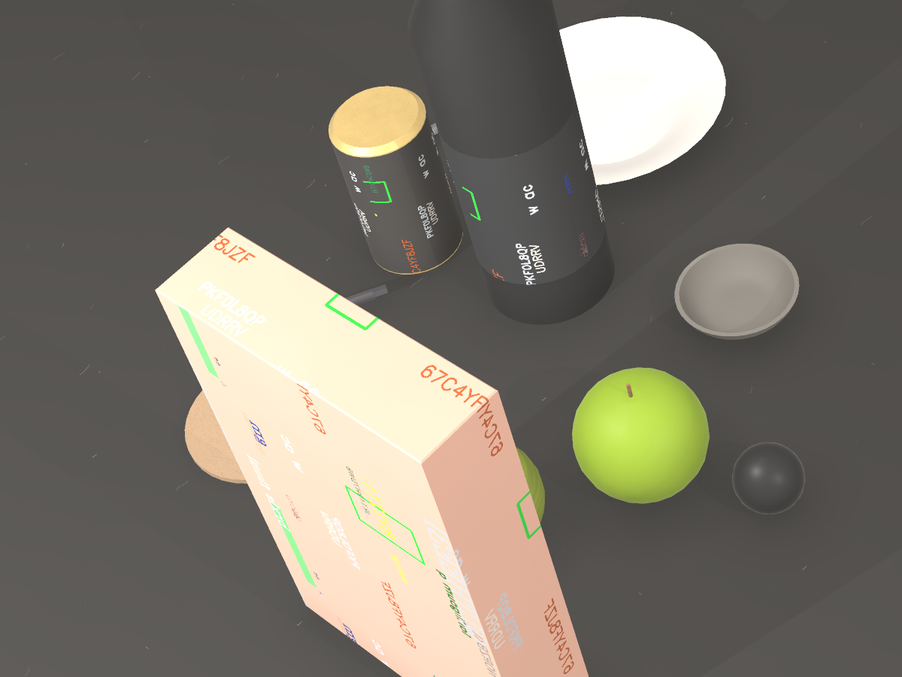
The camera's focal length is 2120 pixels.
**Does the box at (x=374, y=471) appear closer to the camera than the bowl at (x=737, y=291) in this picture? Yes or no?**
yes

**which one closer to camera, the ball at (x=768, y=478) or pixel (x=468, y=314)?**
That would be the ball at (x=768, y=478).

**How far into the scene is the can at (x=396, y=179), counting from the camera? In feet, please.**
It's about 4.6 ft away.

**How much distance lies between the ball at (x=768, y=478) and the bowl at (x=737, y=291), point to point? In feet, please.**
approx 0.6 ft

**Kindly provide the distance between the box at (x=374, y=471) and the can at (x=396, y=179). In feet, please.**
Just about 1.3 ft.

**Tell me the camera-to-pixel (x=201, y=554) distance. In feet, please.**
The depth is 4.4 ft.

